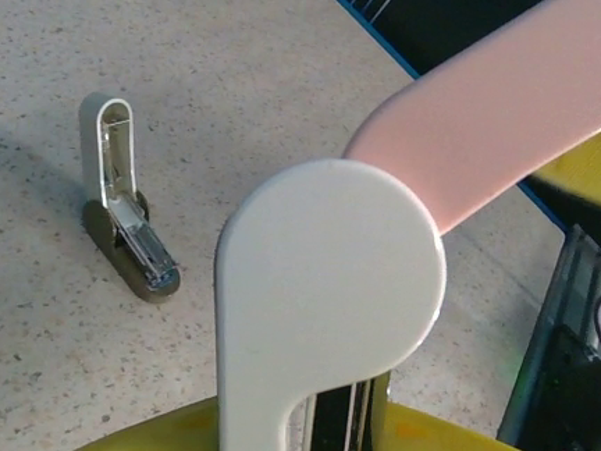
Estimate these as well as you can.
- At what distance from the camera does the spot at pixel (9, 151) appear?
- about 29.9 centimetres
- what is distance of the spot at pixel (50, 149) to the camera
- about 31.5 centimetres
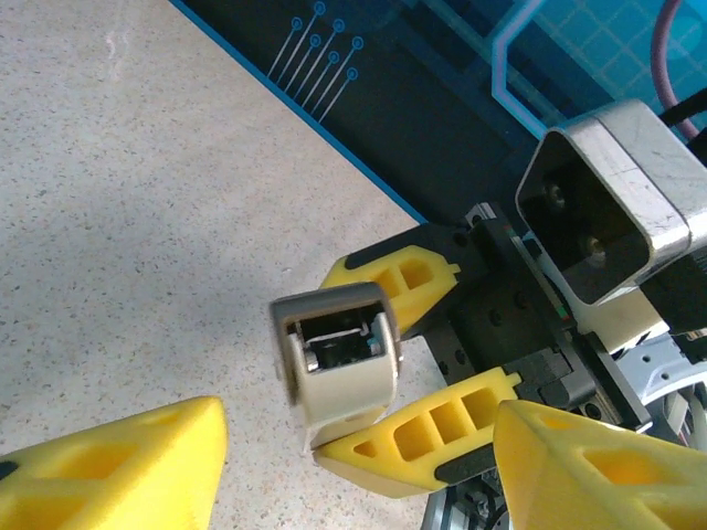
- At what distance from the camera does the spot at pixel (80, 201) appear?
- about 35.8 centimetres
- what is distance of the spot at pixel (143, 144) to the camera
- about 43.9 centimetres
